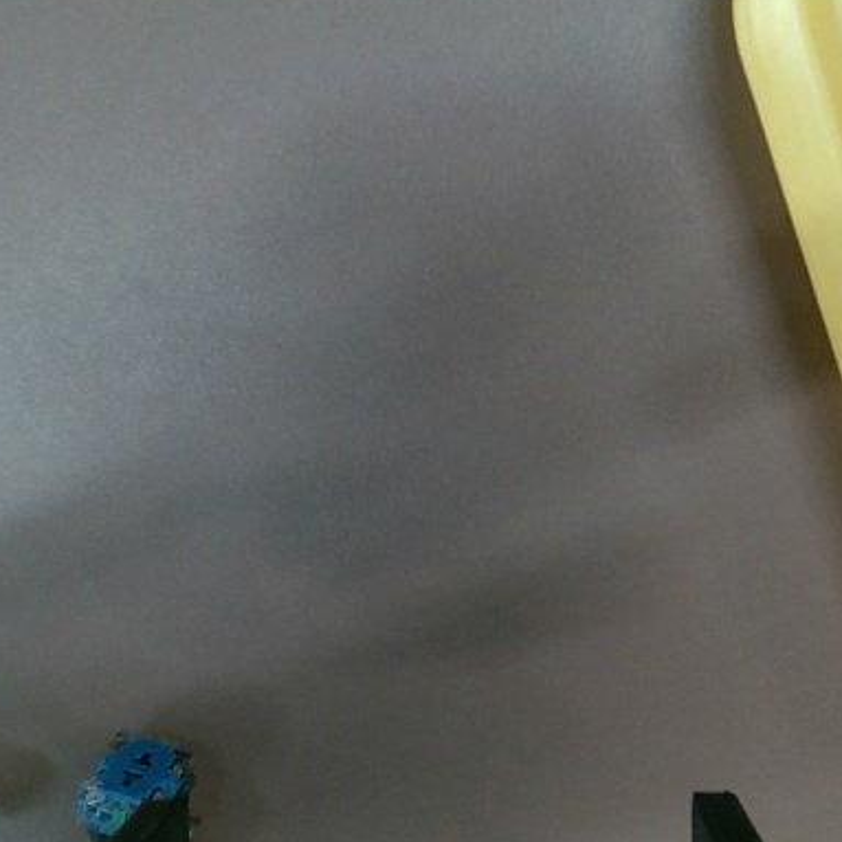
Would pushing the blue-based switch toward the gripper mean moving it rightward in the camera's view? yes
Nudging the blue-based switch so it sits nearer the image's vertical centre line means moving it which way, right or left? right
